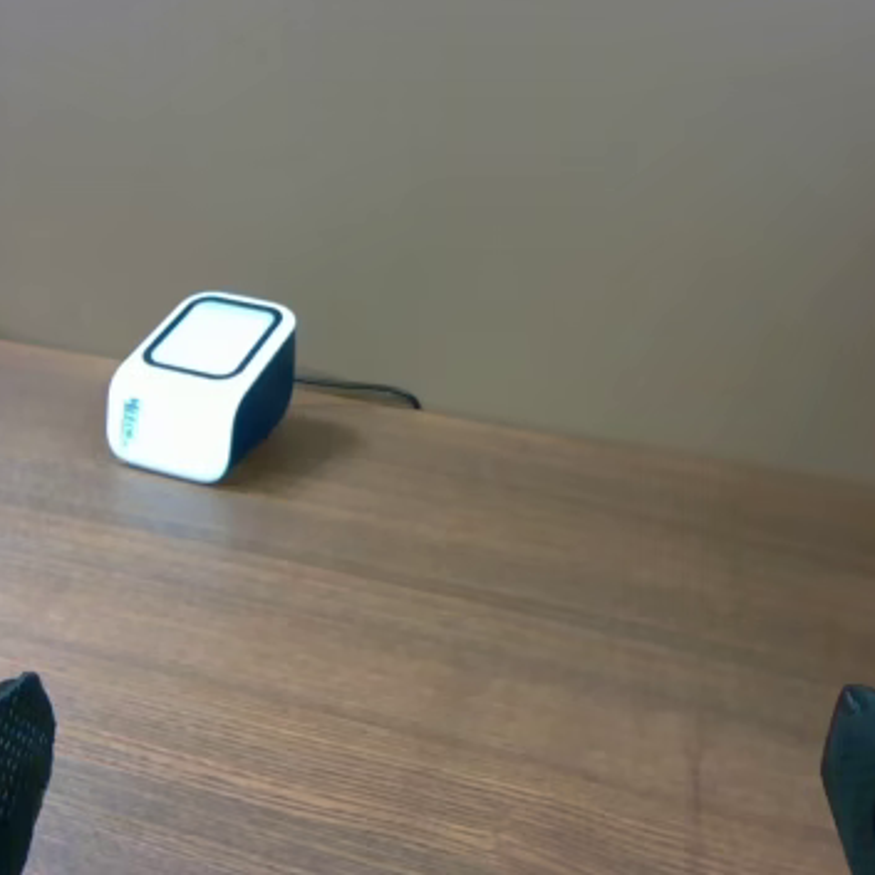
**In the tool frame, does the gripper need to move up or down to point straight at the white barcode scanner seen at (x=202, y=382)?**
Down

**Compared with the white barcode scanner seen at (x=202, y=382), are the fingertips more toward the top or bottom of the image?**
Bottom

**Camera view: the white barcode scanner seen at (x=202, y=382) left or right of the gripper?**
Left

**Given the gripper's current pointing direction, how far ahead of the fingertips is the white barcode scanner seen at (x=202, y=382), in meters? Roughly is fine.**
0.39 meters

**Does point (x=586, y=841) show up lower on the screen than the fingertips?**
Yes

